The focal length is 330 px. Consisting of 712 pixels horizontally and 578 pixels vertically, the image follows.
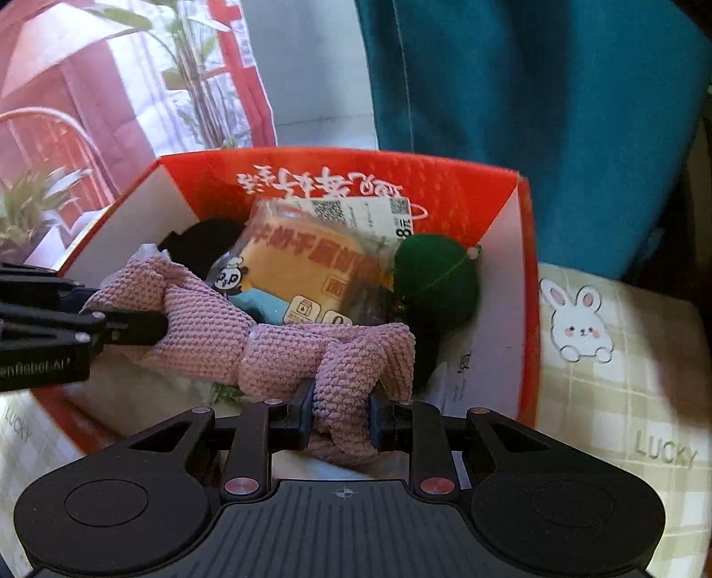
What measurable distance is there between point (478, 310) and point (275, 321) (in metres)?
0.111

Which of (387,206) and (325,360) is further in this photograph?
(387,206)

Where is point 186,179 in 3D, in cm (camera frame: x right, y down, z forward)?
(-13.8, -11.7, 25.8)

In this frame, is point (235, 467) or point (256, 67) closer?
point (235, 467)

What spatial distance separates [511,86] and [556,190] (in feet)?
0.326

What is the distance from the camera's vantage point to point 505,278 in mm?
151

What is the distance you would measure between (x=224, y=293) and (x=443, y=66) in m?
0.227

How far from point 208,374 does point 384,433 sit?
9.8 cm

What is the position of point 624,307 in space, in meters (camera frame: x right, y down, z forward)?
(0.281, -0.004, 0.240)

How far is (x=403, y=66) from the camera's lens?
0.671 ft

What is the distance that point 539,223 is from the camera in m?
0.268

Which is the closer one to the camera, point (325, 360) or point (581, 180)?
point (325, 360)

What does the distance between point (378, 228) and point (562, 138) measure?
0.547ft

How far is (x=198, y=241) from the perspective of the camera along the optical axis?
0.247 m

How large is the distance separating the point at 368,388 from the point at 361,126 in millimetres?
1747

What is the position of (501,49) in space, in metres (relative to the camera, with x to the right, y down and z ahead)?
(0.112, -0.183, 0.158)

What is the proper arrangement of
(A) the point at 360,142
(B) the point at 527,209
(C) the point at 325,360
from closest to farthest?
(C) the point at 325,360 < (B) the point at 527,209 < (A) the point at 360,142

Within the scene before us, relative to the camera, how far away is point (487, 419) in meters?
0.080

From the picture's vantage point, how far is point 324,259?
0.629ft

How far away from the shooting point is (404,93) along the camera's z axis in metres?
0.224

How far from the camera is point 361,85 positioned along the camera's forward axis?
1480mm

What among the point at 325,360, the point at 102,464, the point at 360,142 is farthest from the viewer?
the point at 360,142

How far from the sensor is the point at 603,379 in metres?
0.206
